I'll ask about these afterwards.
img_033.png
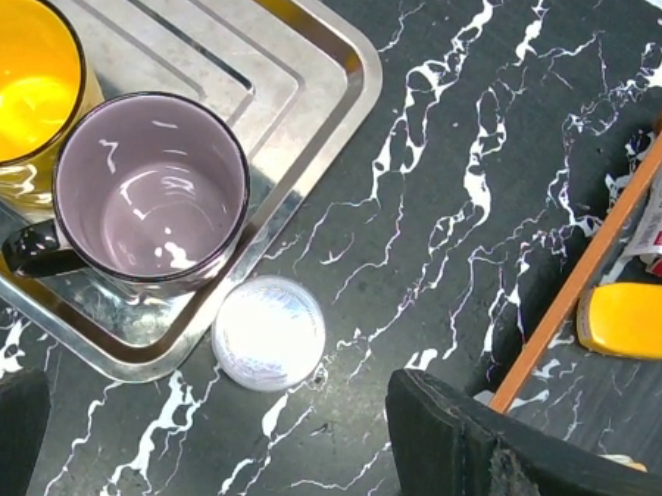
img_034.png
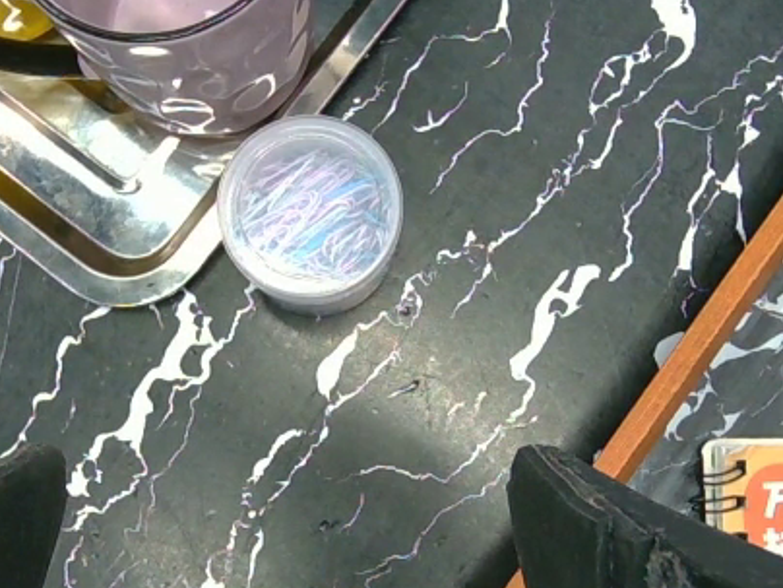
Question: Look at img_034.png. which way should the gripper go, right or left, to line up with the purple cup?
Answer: Left

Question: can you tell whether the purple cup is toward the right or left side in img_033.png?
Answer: Left

